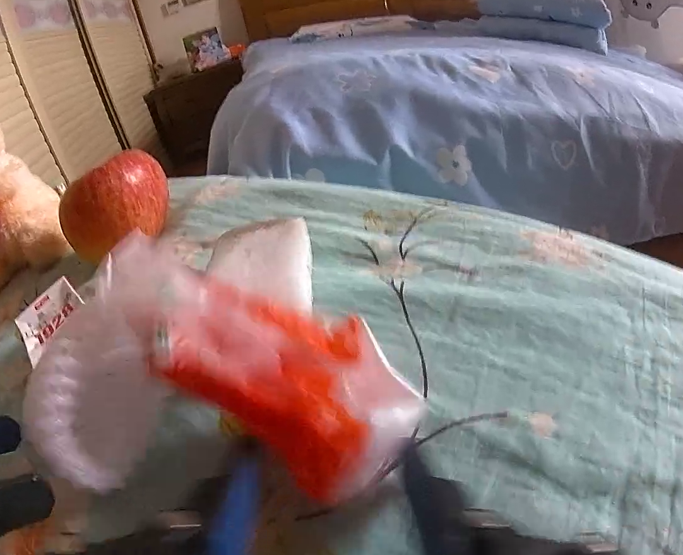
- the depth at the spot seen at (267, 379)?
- From the viewpoint of this photo, the spot seen at (267, 379) is 9.8 cm away.
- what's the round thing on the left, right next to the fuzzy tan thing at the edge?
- a red apple
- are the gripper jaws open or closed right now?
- open, jaws apart
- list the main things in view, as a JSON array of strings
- ["apple", "fuzzy tan object", "card with printed numbers", "white pad-like object", "blurry red and white object", "white textured object", "green floral cloth", "bed with blue bedding", "nightstand", "framed picture", "gripper jaws"]
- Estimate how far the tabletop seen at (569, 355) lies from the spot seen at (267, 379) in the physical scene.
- The spot seen at (267, 379) and the tabletop seen at (569, 355) sit about 12.3 cm from each other.
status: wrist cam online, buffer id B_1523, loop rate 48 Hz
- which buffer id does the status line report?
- The buffer id is B_1523.
